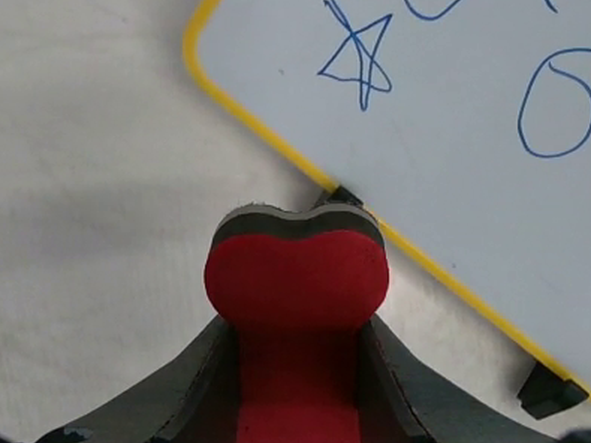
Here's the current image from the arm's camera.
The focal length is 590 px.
Next: the spot at (294, 312) or the spot at (183, 107), which is closer to the camera?
Answer: The spot at (294, 312).
Estimate how far from the lens the spot at (500, 226) is.
Answer: 246 millimeters.
Report the depth difference of the spot at (48, 340) with respect to the spot at (434, 41).
Answer: 33 millimeters.
What distance separates the spot at (81, 229) from the camera?
Answer: 252 millimeters.
